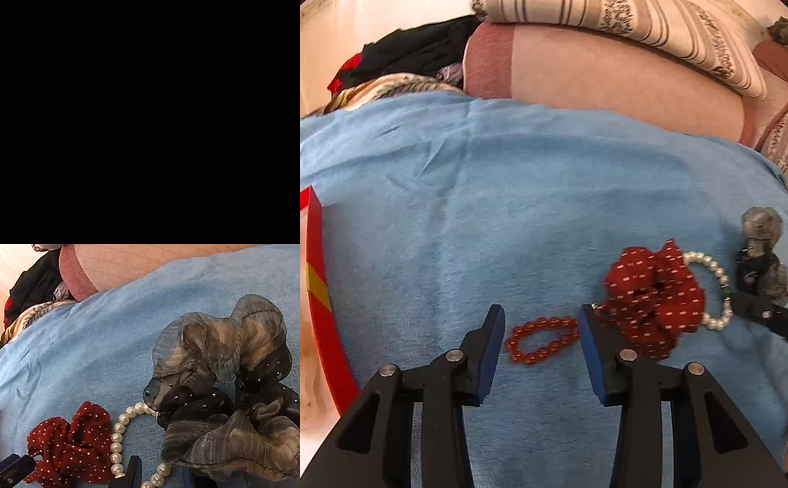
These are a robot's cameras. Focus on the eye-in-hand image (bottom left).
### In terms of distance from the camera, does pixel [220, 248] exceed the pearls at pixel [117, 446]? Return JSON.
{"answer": true}

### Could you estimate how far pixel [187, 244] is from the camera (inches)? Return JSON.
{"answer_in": 14.6}

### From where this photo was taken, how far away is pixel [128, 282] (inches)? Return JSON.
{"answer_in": 17.7}

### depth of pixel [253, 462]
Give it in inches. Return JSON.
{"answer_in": 2.6}

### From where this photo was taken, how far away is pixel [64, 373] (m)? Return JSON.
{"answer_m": 0.254}

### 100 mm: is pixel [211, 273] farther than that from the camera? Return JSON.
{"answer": true}

